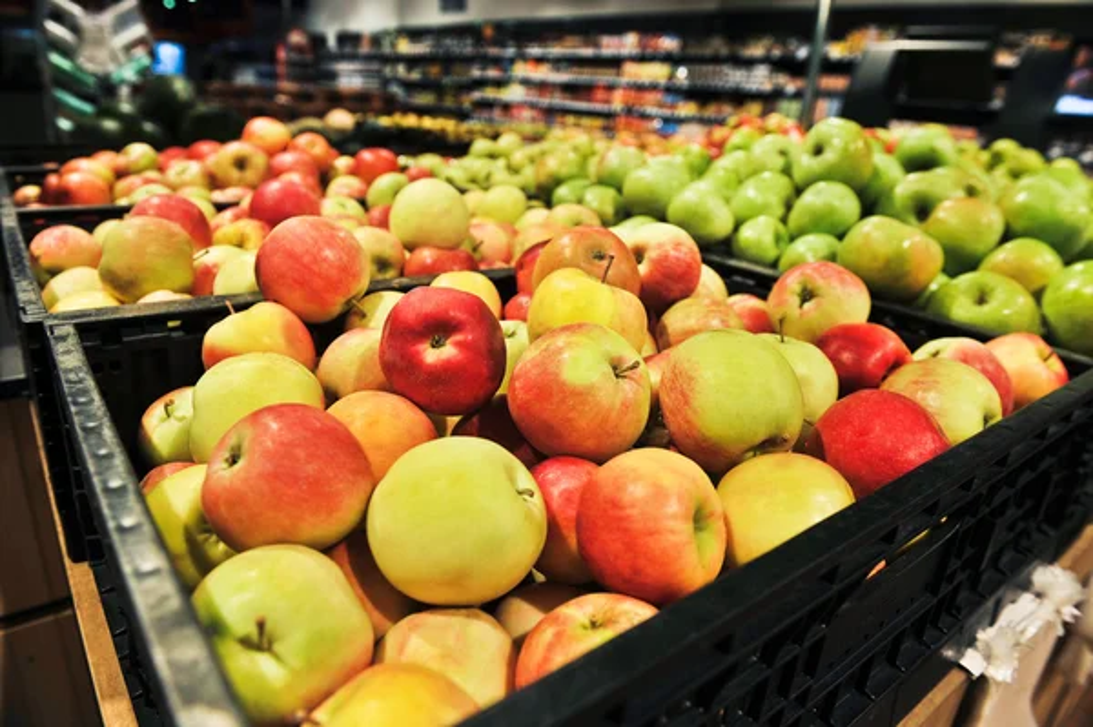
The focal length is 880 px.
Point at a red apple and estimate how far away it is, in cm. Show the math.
Pixel: (286, 480)
Endpoints: (201, 494), (370, 467)
Span in pixels = sqrt((370 - 201)**2 + (494 - 467)**2) = 171 px
Real span ~ 7.7 cm
Distance from the camera = focal length * real span / span in pixels = 880 * 7.7 / 171 = 39.6 cm
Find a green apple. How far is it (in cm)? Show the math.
Pixel: (456, 522)
Endpoints: (368, 538), (543, 507)
Span in pixels = sqrt((543 - 368)**2 + (538 - 507)**2) = 178 px
Real span ~ 7.8 cm
Distance from the camera = focal length * real span / span in pixels = 880 * 7.8 / 178 = 38.6 cm
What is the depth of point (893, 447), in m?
0.47
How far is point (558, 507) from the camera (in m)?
0.44
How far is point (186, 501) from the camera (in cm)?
42.1
